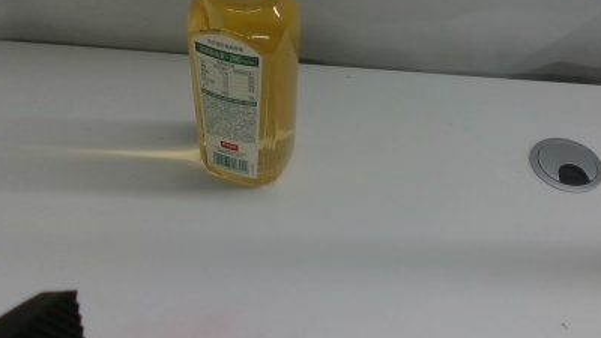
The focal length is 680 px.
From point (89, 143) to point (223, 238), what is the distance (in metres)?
0.131

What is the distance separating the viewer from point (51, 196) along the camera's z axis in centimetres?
46.6

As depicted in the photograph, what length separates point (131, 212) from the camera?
0.460 meters

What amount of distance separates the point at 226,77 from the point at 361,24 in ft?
0.665

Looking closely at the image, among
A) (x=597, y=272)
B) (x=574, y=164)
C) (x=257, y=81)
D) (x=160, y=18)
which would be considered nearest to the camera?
(x=257, y=81)

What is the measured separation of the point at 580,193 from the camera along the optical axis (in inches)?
19.37

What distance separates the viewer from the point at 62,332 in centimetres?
11.4

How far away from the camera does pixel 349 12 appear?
1.853 ft

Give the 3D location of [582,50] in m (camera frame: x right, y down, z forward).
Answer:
(0.255, -0.107, 0.604)

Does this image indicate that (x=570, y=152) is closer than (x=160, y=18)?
Yes

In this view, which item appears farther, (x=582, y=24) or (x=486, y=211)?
(x=582, y=24)

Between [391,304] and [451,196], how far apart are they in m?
0.104

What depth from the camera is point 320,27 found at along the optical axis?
0.575 m

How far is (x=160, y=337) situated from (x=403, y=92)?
0.281 meters

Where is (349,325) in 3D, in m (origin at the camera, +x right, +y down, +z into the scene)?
(0.030, 0.094, 0.410)

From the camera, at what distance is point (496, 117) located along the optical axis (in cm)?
54.4

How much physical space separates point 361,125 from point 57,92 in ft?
0.776

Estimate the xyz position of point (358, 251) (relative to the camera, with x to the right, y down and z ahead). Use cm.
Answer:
(3.8, 5.5, 44.8)

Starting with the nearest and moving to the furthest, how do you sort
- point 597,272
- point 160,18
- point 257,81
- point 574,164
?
point 257,81 → point 597,272 → point 574,164 → point 160,18

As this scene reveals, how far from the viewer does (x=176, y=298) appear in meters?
0.417

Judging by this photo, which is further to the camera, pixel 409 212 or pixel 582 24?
pixel 582 24

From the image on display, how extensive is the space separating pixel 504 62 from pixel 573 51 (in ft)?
0.206

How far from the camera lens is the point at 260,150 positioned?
456mm
